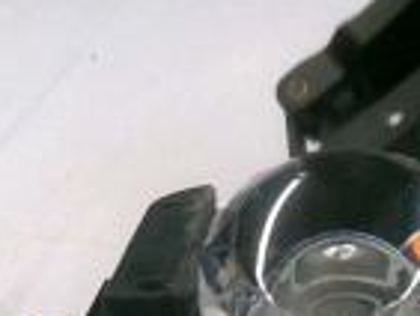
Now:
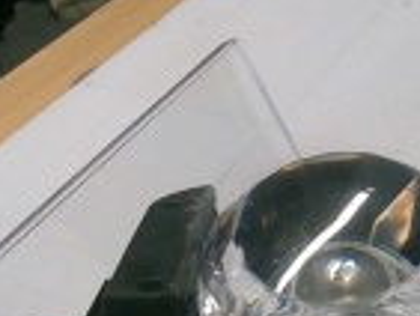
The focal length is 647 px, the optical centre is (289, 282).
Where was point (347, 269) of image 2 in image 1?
moved
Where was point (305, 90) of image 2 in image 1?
out of view
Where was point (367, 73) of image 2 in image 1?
[43, 144]
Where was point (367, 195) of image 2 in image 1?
moved
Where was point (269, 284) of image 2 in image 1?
moved
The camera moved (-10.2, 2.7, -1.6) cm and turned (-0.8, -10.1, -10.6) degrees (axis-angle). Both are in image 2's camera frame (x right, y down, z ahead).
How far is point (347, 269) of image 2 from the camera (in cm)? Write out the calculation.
Same point in image 1: it moved, so can't triangulate
Depth by eye: about 9.1 cm
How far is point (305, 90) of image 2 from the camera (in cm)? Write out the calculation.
Same point in image 1: out of view, so can't triangulate
Depth by eye: about 38.3 cm
